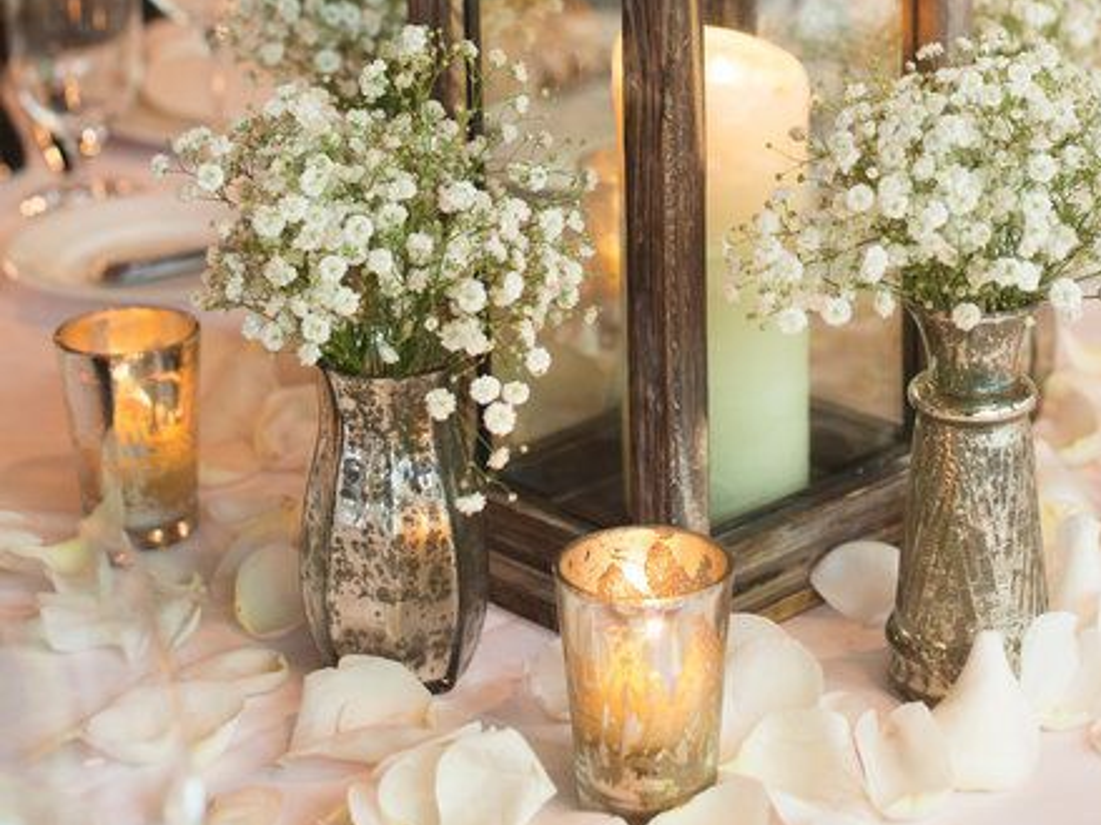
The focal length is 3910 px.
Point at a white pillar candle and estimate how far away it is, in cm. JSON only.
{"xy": [733, 339], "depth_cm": 128.1}
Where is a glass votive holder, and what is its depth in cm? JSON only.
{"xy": [643, 665], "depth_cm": 112.5}
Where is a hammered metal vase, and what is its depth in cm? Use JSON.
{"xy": [966, 505], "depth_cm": 120.7}
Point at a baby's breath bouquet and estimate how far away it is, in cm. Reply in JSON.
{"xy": [994, 194], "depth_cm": 116.5}
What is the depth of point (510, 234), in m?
1.18
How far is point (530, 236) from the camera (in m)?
1.21
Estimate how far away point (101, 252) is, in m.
1.58
